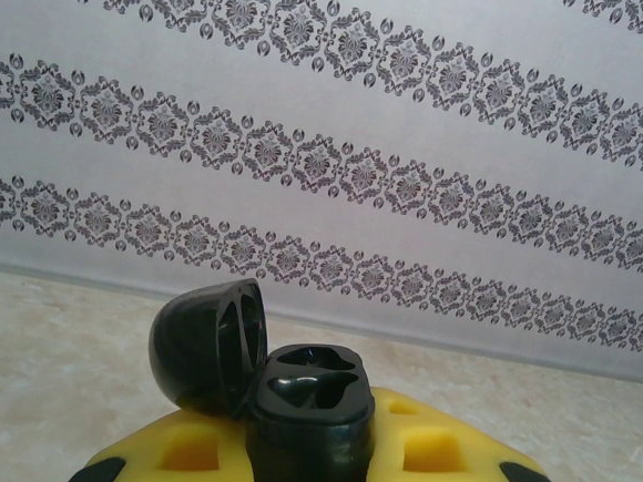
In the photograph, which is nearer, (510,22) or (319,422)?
(319,422)

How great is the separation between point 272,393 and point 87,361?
16.44 inches

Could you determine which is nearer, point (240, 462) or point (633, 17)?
point (240, 462)

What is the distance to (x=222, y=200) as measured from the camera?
52.8 centimetres

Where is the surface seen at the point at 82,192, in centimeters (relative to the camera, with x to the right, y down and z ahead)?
(-28.2, -5.8, 50.4)

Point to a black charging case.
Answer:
[309,400]

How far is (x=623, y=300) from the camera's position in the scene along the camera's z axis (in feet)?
2.195

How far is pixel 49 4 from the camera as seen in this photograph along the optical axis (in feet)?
1.381

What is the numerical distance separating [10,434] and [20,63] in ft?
1.179

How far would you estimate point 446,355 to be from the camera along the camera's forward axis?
2.005 feet

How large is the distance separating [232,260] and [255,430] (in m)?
0.508

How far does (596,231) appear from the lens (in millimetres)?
608

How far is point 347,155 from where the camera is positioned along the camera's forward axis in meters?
0.522

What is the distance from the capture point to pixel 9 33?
0.427m

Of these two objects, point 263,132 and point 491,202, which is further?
point 491,202

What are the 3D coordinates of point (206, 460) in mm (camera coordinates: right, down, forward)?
(-20, 38, 73)

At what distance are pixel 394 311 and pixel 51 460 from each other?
44.4 centimetres

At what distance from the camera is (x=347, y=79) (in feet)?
1.590
